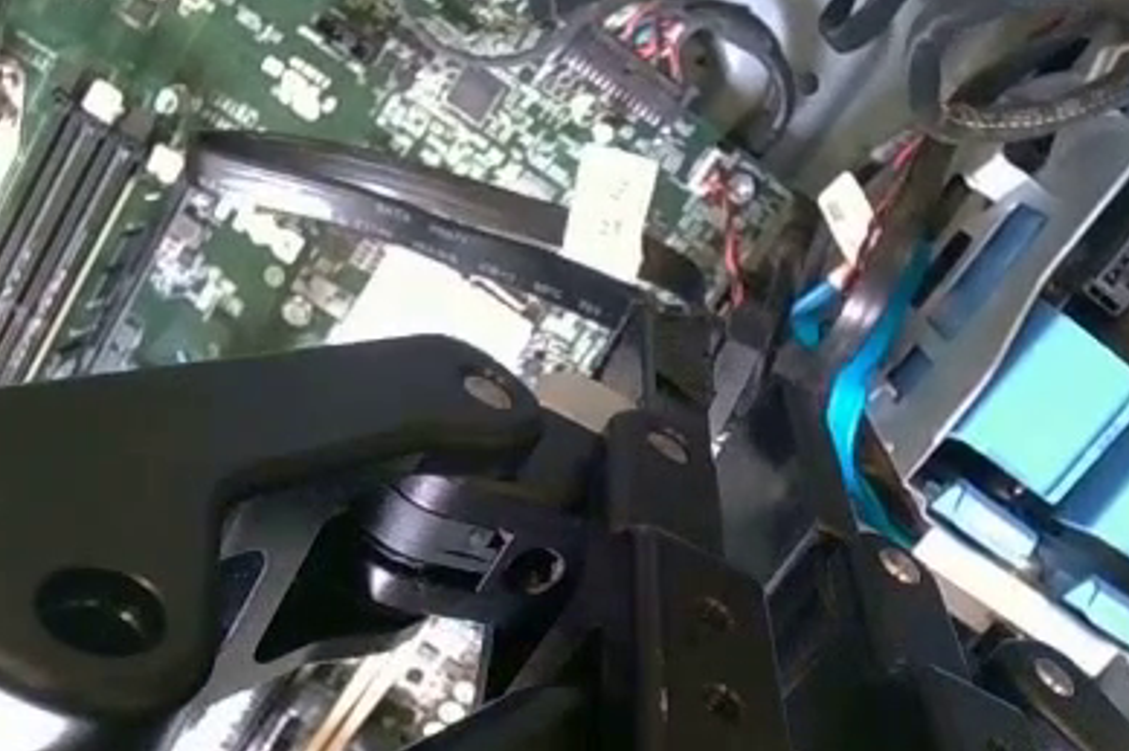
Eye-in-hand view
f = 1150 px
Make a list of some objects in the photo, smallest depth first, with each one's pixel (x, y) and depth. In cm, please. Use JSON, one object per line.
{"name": "black cable", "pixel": [480, 230], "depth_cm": 17.8}
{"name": "blue plastic latch", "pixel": [962, 508], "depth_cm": 19.6}
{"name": "teal ribbon cable", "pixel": [811, 317], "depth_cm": 23.7}

